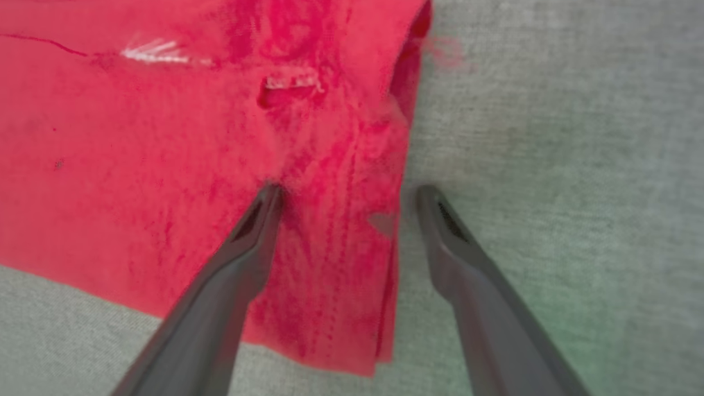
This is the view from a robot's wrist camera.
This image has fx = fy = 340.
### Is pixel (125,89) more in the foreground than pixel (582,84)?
nope

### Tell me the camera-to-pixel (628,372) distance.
88 mm

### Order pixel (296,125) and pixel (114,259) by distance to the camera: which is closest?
pixel (296,125)

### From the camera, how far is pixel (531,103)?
82 mm

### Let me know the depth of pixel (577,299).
88 mm

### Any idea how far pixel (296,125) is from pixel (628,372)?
109 mm

